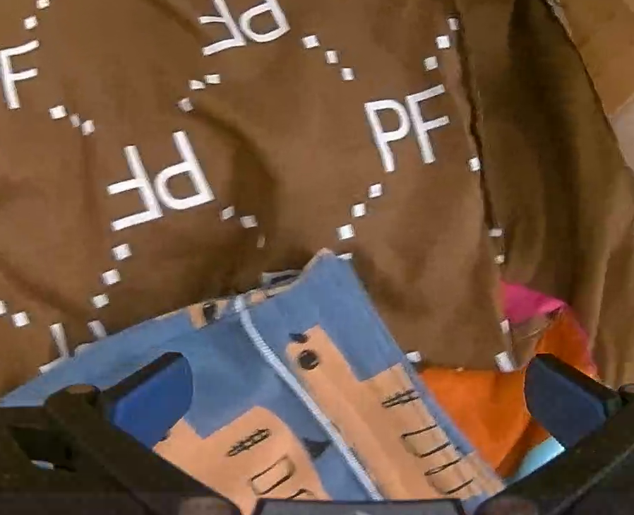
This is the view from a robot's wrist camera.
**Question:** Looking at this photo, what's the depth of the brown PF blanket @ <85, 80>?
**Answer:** 170 mm

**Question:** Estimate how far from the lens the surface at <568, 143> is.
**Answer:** 230 mm

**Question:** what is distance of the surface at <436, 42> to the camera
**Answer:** 187 mm

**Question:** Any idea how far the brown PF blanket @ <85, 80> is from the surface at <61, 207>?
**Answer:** 47 mm

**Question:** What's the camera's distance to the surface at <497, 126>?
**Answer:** 220 mm

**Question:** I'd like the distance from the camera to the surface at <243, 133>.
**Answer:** 175 mm

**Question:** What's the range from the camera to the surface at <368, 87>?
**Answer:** 186 mm

